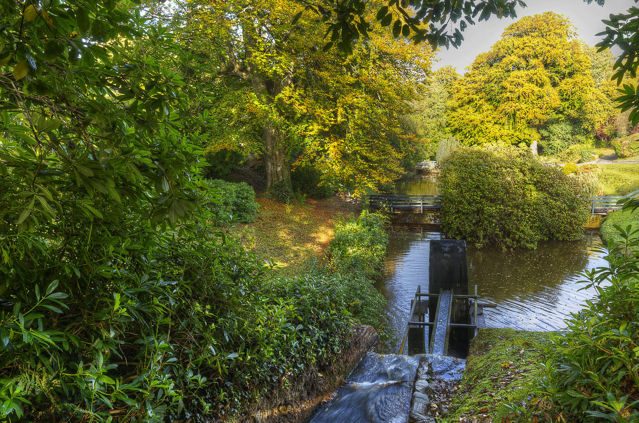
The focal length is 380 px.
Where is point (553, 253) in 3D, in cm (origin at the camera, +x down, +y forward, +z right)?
(149, 1232, 833)

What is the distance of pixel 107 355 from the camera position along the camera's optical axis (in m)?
2.61

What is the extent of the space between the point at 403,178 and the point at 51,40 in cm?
2673

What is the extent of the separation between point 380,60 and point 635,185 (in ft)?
56.2

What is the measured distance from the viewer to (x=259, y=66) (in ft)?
36.6

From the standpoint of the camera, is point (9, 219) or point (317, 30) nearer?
point (9, 219)

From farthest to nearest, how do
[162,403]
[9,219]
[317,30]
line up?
1. [317,30]
2. [162,403]
3. [9,219]

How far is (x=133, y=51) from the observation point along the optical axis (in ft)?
9.20

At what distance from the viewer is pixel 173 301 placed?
294 cm

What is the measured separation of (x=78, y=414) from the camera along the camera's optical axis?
2.48m

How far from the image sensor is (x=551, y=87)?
19.5 metres

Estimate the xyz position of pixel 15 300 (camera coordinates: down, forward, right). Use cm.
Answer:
(44, 236, -151)

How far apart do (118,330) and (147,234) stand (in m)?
0.61

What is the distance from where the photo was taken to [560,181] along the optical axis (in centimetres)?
1302

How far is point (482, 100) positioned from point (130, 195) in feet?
75.8

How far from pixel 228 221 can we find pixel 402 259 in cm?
602

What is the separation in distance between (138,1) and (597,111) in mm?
25513

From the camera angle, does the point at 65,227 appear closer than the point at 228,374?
Yes

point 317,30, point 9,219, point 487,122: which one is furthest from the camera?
point 487,122

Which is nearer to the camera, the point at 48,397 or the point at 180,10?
the point at 48,397

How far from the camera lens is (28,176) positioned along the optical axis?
5.69 ft

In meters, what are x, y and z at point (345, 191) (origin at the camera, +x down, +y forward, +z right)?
(-0.97, 17.47, 1.35)

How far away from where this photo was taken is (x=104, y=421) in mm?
2499
